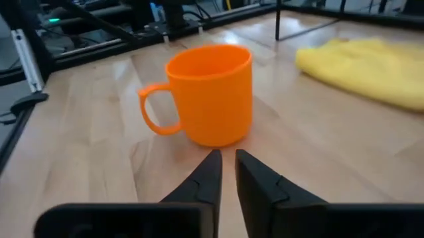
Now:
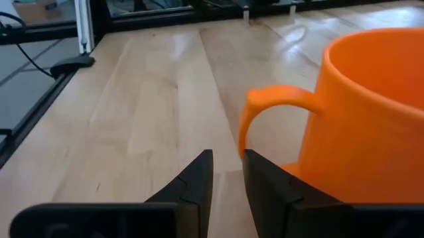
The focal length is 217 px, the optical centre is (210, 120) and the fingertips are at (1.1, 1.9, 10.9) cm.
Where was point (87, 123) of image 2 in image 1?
[56, 136]
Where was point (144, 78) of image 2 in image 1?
[93, 100]
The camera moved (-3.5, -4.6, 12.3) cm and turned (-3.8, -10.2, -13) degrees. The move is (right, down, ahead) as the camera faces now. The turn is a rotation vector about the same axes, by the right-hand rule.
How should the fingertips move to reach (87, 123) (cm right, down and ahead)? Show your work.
In image 1: (56, 136)
Lens distortion: small
Corrected for the turn = (56, 136) rotated by (3.8, 10.2, 13) degrees = (109, 93)
Disparity in y = 93 - 123 = -30 px
Pixels from centre = 93 - 120 = -27 px
Depth = (focal length · move down - pixels from centre · move ahead) / disparity = (217 · (-4.6) - (-27) · 12.3) / (-30) = (-998.2 - (-332.1)) / (-30) = -666.1 / (-30) = 22.2 cm
Right of the camera ≈ -12.8 cm
Down from the camera ≈ 0.3 cm
Offset = (right, down, depth) - fingertips = (-12.8, 0.3, 22.2) - (1.1, 1.9, 10.9) = (-13.9, -1.6, 11.3) cm
Between the fingers? no
